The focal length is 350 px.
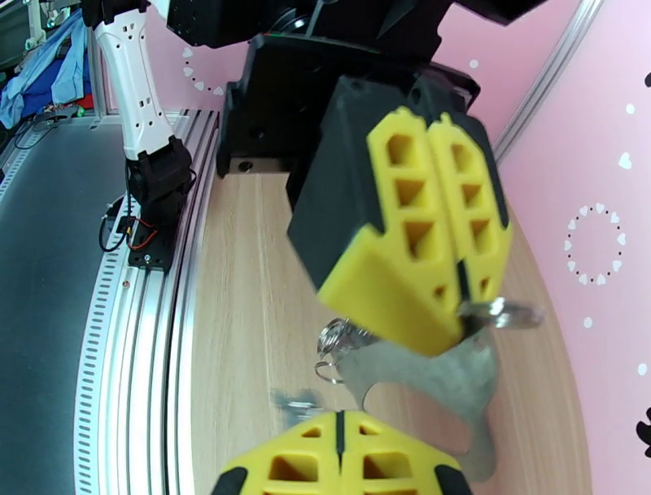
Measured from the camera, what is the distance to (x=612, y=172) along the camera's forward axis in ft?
1.64

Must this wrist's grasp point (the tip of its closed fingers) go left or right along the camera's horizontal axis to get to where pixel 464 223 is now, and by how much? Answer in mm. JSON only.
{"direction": "right", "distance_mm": 31}

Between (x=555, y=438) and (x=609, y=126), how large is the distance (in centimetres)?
63.8

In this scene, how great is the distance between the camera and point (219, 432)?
349 millimetres

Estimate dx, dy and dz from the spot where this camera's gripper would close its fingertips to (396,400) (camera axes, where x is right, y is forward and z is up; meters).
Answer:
(0.081, 0.346, -0.149)

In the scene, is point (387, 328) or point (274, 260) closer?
point (387, 328)

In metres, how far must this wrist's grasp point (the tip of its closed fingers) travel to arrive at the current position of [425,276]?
0.05

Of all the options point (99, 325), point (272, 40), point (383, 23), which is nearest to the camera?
point (272, 40)

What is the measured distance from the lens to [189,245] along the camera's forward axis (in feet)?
1.59

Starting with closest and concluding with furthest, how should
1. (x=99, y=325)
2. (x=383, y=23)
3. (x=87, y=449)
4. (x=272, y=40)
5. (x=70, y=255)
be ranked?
1. (x=272, y=40)
2. (x=383, y=23)
3. (x=87, y=449)
4. (x=99, y=325)
5. (x=70, y=255)

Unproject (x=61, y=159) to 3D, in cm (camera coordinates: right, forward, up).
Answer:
(-56.4, 49.1, 19.8)

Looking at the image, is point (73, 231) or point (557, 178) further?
point (557, 178)

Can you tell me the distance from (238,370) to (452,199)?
0.39 meters

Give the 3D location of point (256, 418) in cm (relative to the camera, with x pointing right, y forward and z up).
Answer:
(-9.7, 37.3, -19.8)

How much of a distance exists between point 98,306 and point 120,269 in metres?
0.07

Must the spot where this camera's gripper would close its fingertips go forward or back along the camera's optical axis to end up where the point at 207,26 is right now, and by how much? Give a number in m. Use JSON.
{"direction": "forward", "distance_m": 0.053}

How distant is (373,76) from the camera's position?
9.3cm

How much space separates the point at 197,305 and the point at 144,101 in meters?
0.28

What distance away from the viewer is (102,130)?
565mm

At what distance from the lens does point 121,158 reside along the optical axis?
538 mm

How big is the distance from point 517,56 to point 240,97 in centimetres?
84.2

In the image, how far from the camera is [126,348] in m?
0.37

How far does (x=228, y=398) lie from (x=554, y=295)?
26.89 inches

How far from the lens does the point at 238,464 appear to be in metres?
0.06

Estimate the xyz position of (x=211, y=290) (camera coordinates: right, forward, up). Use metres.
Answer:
(-0.175, 0.454, -0.048)

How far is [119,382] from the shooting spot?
339mm
